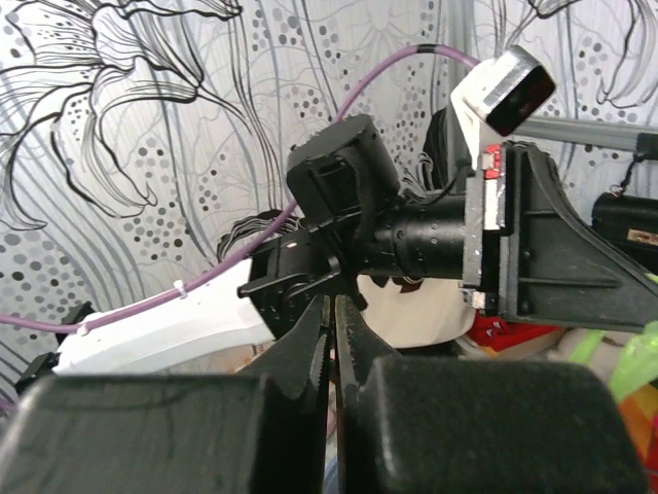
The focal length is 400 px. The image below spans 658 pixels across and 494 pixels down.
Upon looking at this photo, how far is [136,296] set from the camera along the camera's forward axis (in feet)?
2.277

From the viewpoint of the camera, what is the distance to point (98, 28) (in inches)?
20.77

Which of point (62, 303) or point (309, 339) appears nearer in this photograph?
point (309, 339)

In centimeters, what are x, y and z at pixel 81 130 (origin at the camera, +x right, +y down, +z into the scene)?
(-35.3, -17.4, 56.0)

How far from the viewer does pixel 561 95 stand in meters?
0.699

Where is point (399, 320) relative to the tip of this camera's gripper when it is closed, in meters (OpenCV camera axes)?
(0.138, 0.118, 0.655)

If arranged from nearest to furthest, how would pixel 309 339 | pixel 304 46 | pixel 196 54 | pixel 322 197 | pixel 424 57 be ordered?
1. pixel 309 339
2. pixel 322 197
3. pixel 196 54
4. pixel 304 46
5. pixel 424 57

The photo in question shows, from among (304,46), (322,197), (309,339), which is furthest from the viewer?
(304,46)

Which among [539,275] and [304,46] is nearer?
[539,275]

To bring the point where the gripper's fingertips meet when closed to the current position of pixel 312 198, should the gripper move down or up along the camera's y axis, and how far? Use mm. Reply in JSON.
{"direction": "up", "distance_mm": 54}

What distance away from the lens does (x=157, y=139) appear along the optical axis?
617 mm

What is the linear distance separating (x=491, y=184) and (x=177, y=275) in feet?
2.055

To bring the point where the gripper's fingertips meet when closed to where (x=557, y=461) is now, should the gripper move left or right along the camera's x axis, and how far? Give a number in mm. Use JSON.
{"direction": "right", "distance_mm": 17}

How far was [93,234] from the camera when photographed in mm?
619

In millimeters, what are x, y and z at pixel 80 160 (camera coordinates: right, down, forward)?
(-362, -134, 573)

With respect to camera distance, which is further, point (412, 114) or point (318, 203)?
point (412, 114)

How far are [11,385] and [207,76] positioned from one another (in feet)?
1.931

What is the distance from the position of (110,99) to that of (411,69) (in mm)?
559

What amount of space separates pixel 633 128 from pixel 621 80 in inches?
3.01

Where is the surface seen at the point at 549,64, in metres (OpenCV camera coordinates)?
(0.387, -0.332, 0.697)

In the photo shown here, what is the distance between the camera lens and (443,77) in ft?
2.810

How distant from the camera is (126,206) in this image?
0.629m

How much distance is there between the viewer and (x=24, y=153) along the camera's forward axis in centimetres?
53.5

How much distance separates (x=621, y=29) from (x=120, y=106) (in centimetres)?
75.1

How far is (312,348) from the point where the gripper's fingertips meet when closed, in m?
0.054

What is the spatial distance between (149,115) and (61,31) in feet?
0.461

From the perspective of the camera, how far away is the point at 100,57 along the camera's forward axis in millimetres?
540
